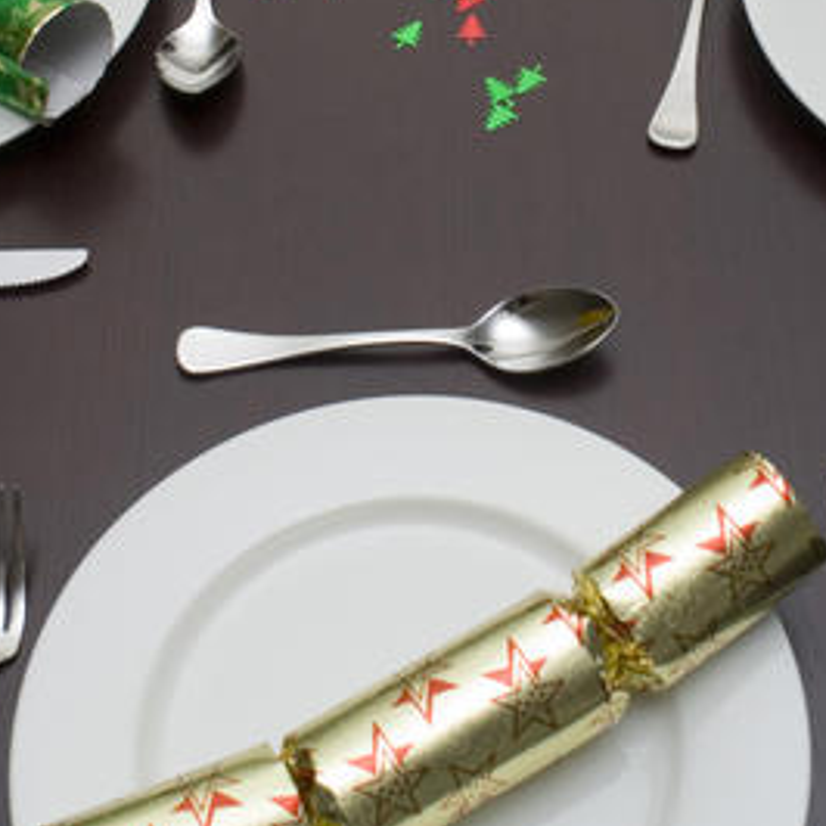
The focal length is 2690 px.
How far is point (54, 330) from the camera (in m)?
1.036
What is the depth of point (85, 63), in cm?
109.1
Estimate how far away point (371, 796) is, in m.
0.855
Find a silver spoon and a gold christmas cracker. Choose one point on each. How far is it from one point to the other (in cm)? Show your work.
Silver spoon: pixel (489, 336), depth ≈ 101.6 cm
Gold christmas cracker: pixel (430, 728), depth ≈ 86.9 cm
Offset in the image plane ≈ 11.3 cm
Depth offset = 101.6 − 86.9 = 14.7 cm
Straight-line distance = √(offset in the image plane² + depth offset²) = √(11.3² + 14.7²) = 18.5 cm
